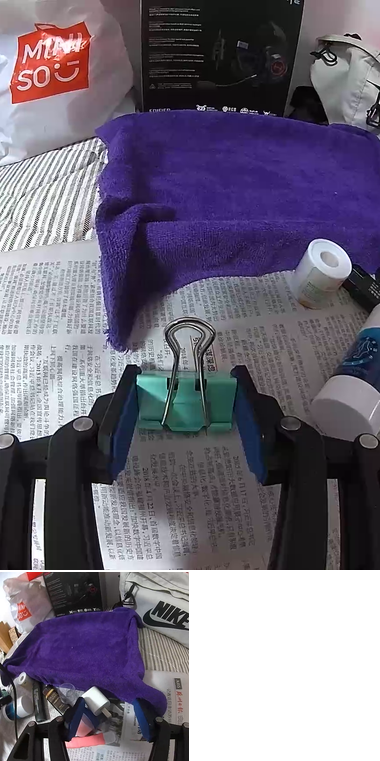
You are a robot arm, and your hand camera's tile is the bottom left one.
(1) Distance of the brown bottle seen at x=55, y=699 from the lens?
1: 14 centimetres
2: 30 centimetres
3: 6 centimetres
4: 3 centimetres
Solution: 1: 14 centimetres
(2) whats closer to the camera the pink tube seen at x=87, y=741 or the dark tube seen at x=37, y=703
1: the dark tube
2: the pink tube
Solution: 2: the pink tube
(3) Compute the depth of the white plug charger seen at x=97, y=700 in camera coordinates.
1: 3 centimetres
2: 6 centimetres
3: 25 centimetres
4: 12 centimetres
Solution: 4: 12 centimetres
(4) Quick question, how long is the white plug charger seen at x=97, y=700?
1: 8 centimetres
2: 14 centimetres
3: 4 centimetres
Solution: 3: 4 centimetres
